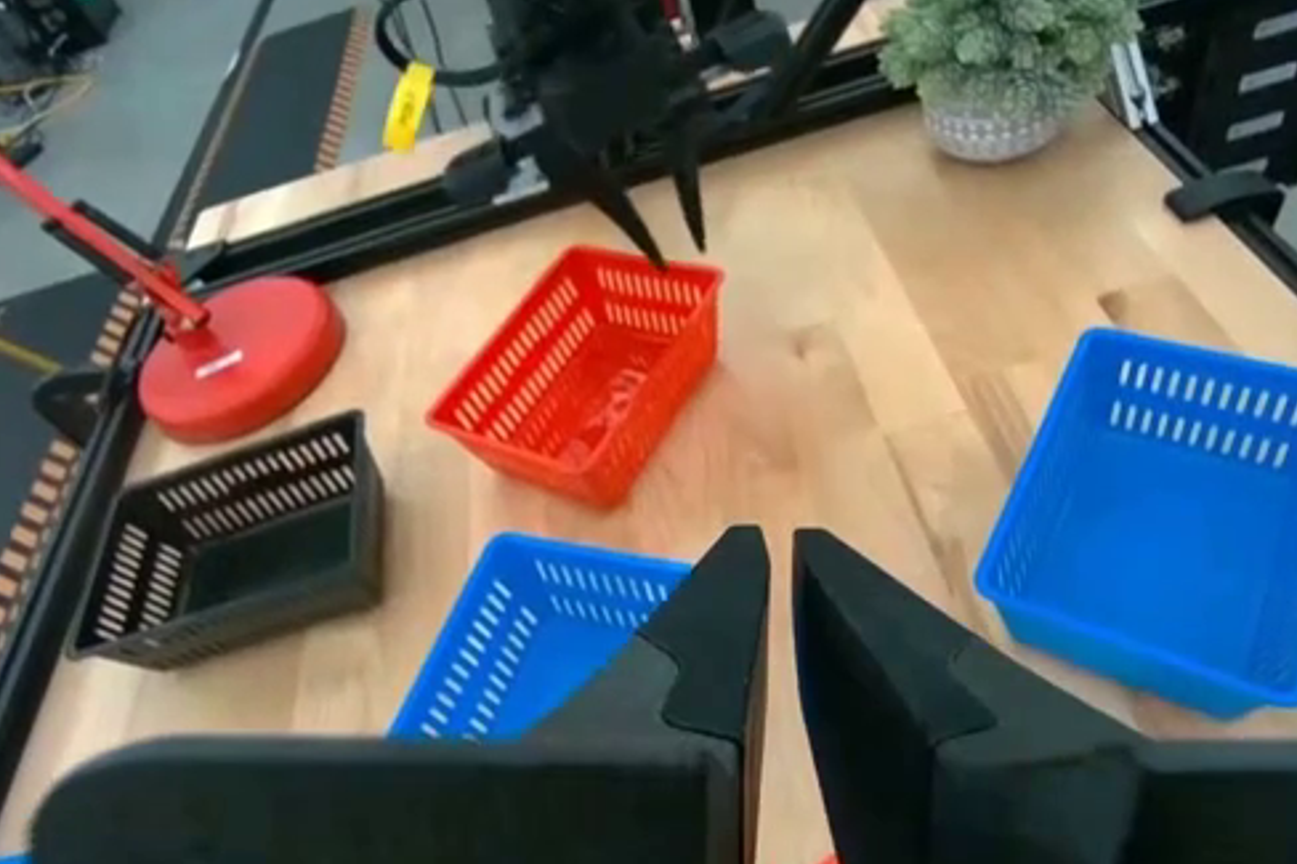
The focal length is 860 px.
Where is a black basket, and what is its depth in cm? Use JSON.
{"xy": [245, 538], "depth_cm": 51.4}
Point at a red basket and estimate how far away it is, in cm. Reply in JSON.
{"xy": [564, 402], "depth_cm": 53.0}
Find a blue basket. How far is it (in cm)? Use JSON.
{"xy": [1160, 564], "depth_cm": 37.4}
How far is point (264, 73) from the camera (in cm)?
314.7
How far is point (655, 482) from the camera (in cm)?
47.1
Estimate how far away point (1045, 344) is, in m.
0.471
